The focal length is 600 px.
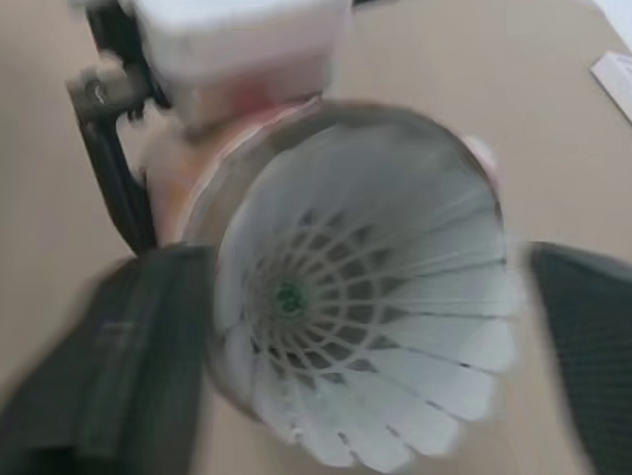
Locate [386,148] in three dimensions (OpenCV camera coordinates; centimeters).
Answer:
(1.4, -1.7, 11.6)

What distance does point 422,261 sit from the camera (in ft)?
0.44

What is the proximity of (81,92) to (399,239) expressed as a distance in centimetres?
9.6

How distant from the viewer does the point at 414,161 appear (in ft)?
0.39

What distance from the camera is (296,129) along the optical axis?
10.6cm

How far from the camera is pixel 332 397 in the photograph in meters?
0.13

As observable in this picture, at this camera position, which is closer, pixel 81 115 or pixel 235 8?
pixel 235 8

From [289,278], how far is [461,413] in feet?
0.15

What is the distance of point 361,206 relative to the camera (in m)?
0.13

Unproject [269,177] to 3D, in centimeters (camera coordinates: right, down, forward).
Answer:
(-0.9, -1.1, 11.0)

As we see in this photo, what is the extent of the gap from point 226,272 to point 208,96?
0.04 m

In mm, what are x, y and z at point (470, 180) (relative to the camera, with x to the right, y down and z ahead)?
(31, -11, 119)

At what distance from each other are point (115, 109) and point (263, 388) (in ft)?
0.29

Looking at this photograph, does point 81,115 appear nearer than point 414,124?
No

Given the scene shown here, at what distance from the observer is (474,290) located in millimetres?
130

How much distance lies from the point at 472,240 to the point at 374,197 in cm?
2.3

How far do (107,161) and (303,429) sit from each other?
9.3 centimetres

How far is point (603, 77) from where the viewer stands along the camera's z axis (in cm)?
54.9

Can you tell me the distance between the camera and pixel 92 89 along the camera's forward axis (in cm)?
16.1

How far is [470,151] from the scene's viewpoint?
11.4 centimetres
